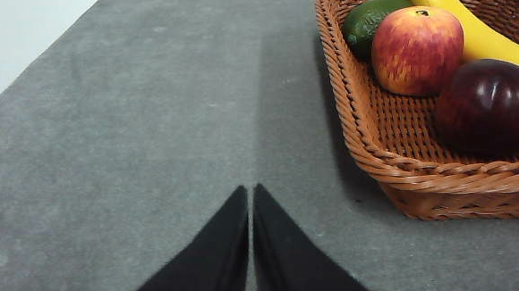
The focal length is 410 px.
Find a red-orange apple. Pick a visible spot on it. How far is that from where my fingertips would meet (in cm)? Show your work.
Where the fingertips would meet: at (254, 196), depth ≈ 12.3 cm
Red-orange apple: at (418, 40), depth ≈ 30.7 cm
Ahead = object depth − fingertip depth = 30.7 − 12.3 = 18.4 cm
Right of the fingertips ≈ 12.5 cm
Down from the fingertips ≈ -7.4 cm
Straight-line distance = √(ahead² + right² + down²) = √(18.4² + 12.5² + (-7.4)²) = 23.4 cm
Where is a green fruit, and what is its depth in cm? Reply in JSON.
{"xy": [362, 20], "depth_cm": 37.2}
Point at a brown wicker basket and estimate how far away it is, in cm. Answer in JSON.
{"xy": [434, 183], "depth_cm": 19.9}
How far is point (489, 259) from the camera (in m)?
0.226
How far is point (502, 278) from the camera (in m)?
0.217
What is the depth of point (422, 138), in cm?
29.7
